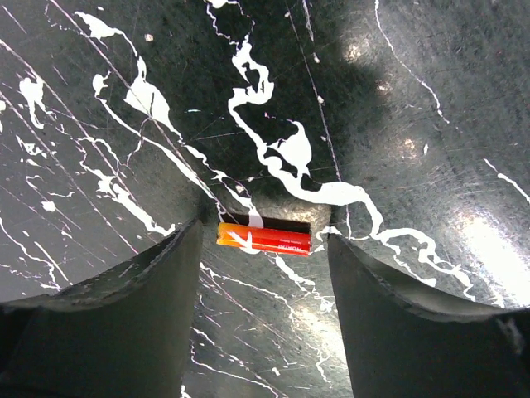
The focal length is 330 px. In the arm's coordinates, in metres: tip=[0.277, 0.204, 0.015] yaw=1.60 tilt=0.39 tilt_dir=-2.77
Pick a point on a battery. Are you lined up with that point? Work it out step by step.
Battery: pixel (266, 240)
Spot straight below the gripper: (264, 244)
Error right in the picture ~ 0.001 m
Error up in the picture ~ 0.003 m
Picture right, in the arm's axes = (cos(yaw), sin(yaw)) = (cos(1.60), sin(1.60)) = (-0.029, 1.000)
Picture up, in the arm's axes = (-sin(yaw), cos(yaw)) = (-1.000, -0.029)
Move = error right * picture right + error up * picture up = 0.001 * (-0.029, 1.000) + 0.003 * (-1.000, -0.029) = (-0.003, 0.001) m
Goal = tip + move = (0.277, 0.204) + (-0.003, 0.001) = (0.274, 0.205) m
Length of the move = sqrt((-0.003)**2 + 0.001**2) = 0.003 m
Lined up (within 0.02 m)? 0.003 < 0.02, so yes
